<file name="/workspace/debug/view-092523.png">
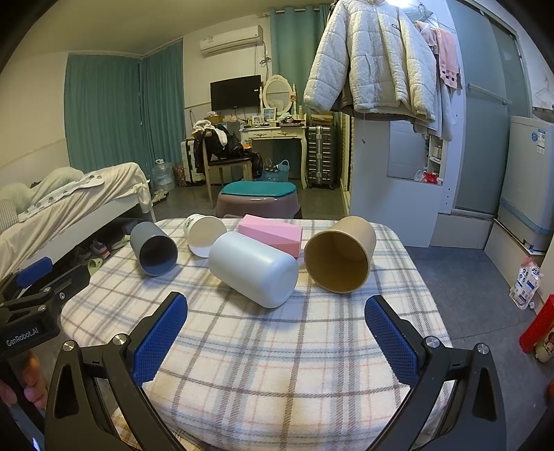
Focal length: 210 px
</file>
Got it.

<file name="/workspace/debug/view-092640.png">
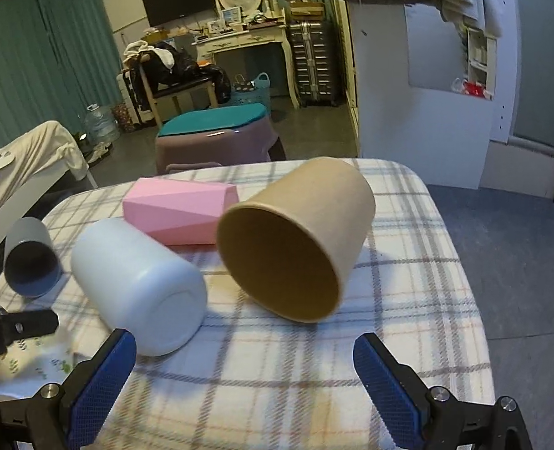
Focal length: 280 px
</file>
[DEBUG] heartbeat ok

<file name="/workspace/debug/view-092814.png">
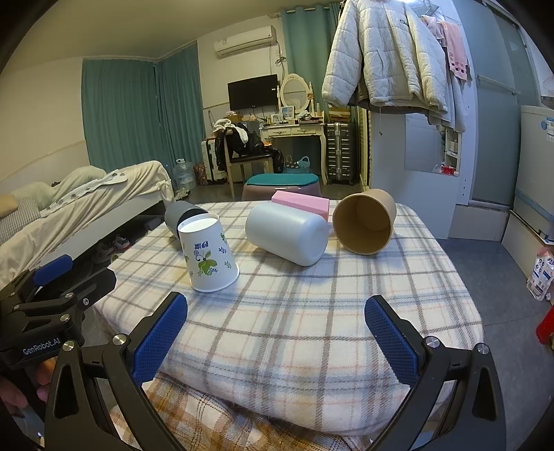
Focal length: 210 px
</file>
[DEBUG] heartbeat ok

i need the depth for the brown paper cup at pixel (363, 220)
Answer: 13.3 inches
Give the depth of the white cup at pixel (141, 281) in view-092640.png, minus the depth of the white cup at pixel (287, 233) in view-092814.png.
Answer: -4.7 inches
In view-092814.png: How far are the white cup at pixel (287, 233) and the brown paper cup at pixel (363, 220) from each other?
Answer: 6.2 inches
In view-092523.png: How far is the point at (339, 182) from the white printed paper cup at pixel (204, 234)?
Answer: 89.8 inches
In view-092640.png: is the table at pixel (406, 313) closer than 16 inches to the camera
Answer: yes
